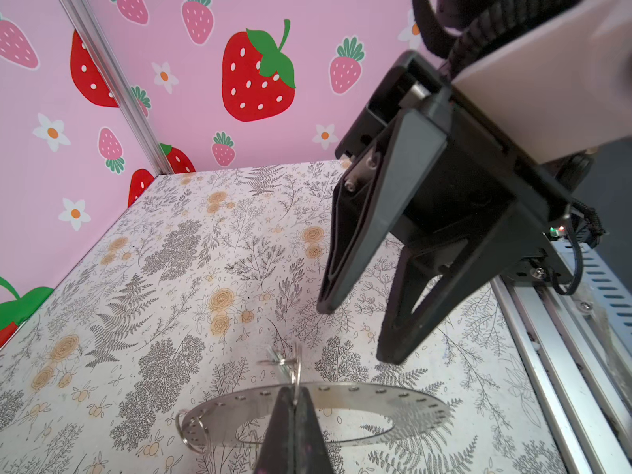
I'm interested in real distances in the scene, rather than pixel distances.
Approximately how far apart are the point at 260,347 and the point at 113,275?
33.4 cm

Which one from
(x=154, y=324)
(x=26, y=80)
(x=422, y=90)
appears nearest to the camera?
(x=422, y=90)

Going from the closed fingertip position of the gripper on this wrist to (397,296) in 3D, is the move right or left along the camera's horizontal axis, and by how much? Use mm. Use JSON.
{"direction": "right", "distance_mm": 49}

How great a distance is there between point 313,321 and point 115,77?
2.289ft

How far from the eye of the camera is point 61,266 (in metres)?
0.485

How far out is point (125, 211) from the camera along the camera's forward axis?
605 mm

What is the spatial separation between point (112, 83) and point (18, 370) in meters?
0.586

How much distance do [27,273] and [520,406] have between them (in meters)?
0.739

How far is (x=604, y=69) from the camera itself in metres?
0.084

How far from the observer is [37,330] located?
0.385m

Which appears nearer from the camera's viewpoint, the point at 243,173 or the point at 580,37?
the point at 580,37

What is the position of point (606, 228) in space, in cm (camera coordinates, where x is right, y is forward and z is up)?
(39.6, 39.8, 1.0)

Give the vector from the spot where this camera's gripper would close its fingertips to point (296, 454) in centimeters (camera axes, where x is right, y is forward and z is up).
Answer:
(0.3, -2.7, 0.3)

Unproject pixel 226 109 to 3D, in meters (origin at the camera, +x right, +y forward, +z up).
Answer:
(-0.222, 0.642, 0.290)

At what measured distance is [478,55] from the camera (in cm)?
11.9

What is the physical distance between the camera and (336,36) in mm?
538

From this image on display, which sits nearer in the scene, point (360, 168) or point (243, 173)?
point (360, 168)

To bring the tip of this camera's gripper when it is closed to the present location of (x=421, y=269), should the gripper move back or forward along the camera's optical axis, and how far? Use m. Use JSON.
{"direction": "forward", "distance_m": 0.061}

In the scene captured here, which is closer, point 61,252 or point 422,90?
point 422,90

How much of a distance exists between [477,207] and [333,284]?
0.075m

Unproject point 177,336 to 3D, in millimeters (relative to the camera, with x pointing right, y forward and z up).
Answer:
(-195, 352, -131)

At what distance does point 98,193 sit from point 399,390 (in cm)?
72.2

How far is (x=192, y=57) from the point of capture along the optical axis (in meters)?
0.579

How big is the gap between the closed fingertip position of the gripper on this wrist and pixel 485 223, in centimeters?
10.4

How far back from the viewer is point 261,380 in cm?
30.1

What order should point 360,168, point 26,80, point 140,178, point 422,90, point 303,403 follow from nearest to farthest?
point 303,403
point 422,90
point 360,168
point 26,80
point 140,178

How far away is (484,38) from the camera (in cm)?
11.3
